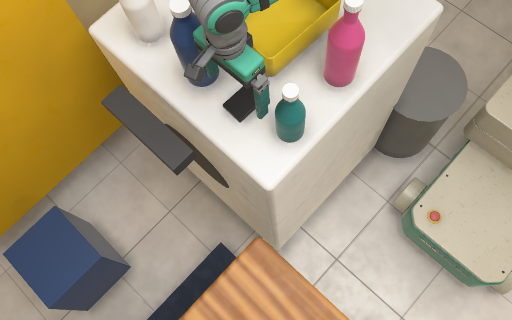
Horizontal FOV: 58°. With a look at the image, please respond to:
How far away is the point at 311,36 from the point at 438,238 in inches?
34.23

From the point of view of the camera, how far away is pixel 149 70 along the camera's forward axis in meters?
1.047

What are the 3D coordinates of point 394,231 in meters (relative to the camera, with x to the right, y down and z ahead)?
(0.522, 0.270, 1.742)

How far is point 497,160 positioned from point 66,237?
1468 millimetres

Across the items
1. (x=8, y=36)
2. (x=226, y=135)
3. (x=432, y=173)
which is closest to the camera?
(x=226, y=135)

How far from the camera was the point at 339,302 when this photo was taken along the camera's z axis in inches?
65.82

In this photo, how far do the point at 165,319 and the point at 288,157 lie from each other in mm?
994

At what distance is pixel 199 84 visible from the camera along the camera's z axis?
3.307 ft

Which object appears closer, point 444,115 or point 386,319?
point 444,115

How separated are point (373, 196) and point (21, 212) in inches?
51.16

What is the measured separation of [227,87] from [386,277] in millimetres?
1043

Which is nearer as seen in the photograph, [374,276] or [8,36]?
[8,36]

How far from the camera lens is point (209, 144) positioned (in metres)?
1.028

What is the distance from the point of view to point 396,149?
1.757 meters

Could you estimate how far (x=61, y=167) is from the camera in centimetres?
164.8

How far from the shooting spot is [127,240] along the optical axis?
70.76 inches

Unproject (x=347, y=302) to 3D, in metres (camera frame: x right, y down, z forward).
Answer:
(0.331, 0.515, 1.670)

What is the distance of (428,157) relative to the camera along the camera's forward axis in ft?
6.000

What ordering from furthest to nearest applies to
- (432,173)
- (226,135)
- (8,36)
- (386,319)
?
(432,173) > (386,319) > (8,36) > (226,135)

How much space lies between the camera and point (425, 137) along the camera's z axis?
5.394 ft

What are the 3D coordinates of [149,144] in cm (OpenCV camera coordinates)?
(-22.7, -3.3, 98.7)

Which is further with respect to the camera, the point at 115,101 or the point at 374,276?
the point at 374,276

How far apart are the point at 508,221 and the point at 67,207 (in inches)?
63.82
